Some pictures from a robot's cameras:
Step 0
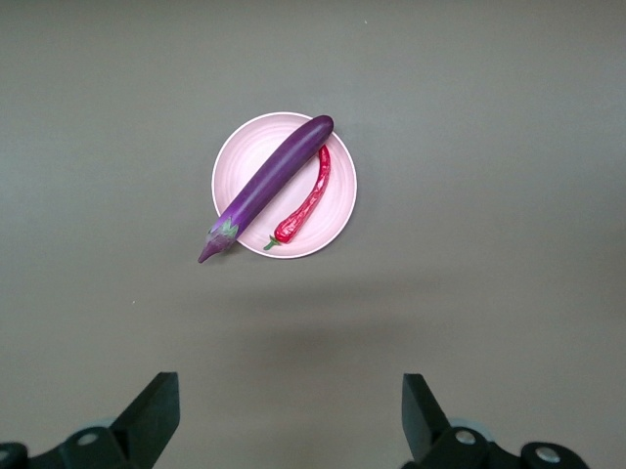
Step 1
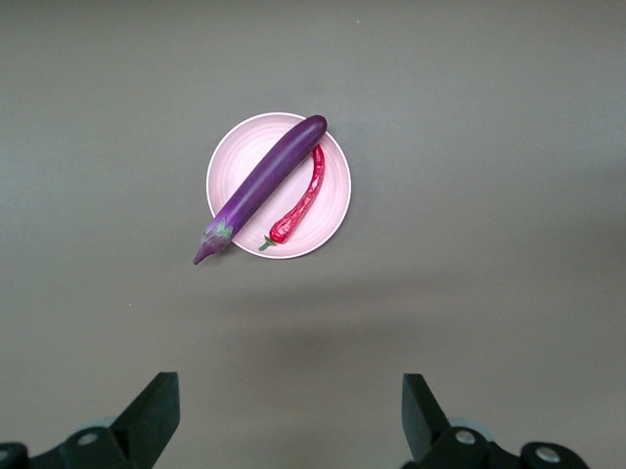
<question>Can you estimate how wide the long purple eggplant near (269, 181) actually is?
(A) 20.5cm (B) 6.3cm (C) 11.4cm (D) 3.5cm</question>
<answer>(D) 3.5cm</answer>
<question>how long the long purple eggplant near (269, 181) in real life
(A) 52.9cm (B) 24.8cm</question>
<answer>(B) 24.8cm</answer>
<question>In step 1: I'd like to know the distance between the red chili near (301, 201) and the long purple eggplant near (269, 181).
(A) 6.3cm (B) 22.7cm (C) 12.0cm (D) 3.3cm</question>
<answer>(A) 6.3cm</answer>
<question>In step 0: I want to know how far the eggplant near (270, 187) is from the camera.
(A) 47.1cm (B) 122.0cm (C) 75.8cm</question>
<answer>(A) 47.1cm</answer>
